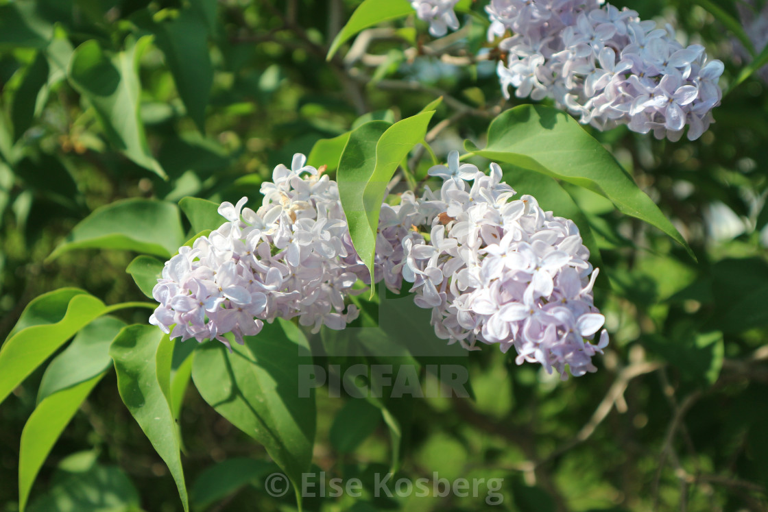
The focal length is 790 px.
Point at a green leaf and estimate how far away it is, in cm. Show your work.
Location: (568, 160)
Opposite edges: (494, 119), (695, 257)
Span in pixels = √((695 - 494)² + (257 - 119)²) = 244 px
Physical span ≈ 8.2 cm
Depth = focal length × physical span / span in pixels = 790 × 8.2 / 244 = 26.5 cm
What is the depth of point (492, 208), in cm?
25.0
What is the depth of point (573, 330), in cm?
22.8
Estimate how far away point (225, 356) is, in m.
0.29
